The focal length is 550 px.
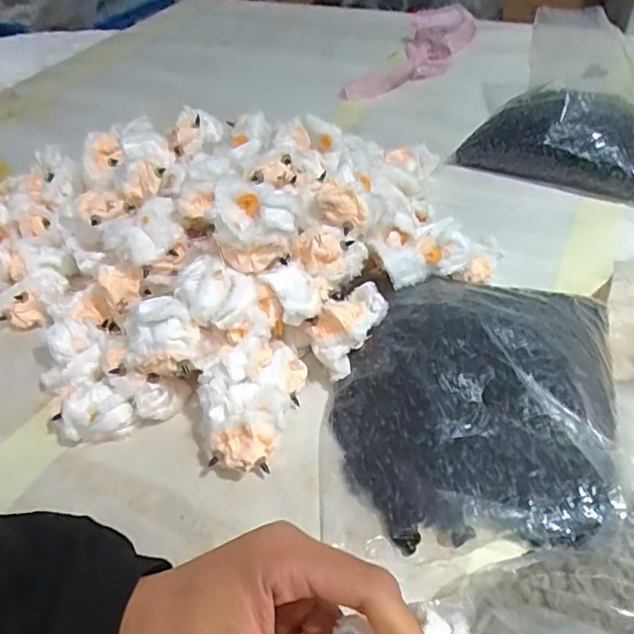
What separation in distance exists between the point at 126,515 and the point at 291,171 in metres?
0.284

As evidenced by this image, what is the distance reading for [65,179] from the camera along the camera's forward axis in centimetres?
54.8

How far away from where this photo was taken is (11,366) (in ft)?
1.432

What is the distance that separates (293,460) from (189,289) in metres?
0.136

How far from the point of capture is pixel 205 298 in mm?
368

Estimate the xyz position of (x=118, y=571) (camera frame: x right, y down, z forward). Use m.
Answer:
(-0.094, 0.120, 0.259)

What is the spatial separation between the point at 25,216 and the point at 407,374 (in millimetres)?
391

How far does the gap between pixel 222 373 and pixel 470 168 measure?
396mm

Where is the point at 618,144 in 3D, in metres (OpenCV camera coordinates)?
(0.301, -0.173, 0.560)

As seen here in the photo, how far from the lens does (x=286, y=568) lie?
224 millimetres

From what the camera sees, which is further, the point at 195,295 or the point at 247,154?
the point at 247,154

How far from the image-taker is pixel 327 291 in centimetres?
42.8

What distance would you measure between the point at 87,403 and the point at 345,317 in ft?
0.610

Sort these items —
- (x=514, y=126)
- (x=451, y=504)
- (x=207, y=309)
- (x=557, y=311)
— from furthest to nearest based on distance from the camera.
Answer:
(x=514, y=126) > (x=557, y=311) > (x=207, y=309) > (x=451, y=504)

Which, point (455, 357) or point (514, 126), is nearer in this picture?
point (455, 357)

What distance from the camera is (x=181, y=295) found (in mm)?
376

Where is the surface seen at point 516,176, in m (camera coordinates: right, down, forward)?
(0.216, -0.152, 0.601)

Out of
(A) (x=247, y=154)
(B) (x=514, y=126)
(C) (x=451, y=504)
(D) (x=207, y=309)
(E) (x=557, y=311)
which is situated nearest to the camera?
(C) (x=451, y=504)

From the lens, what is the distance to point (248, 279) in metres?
0.383

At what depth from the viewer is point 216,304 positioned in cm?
36.7

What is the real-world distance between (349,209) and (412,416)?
0.530ft

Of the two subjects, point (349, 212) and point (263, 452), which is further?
point (349, 212)

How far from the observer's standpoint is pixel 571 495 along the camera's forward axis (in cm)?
31.8
